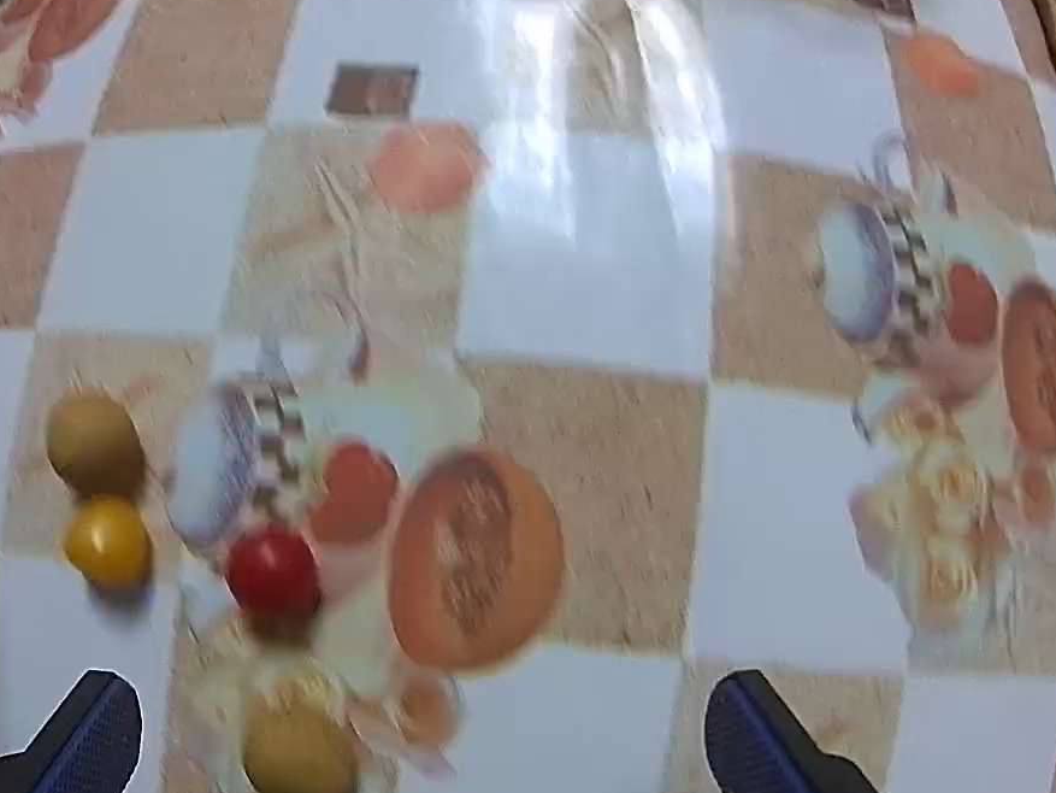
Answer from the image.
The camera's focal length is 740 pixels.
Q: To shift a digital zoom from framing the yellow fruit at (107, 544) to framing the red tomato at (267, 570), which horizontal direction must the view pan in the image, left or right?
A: right
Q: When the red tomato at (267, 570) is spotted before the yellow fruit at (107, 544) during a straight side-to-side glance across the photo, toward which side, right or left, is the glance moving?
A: left
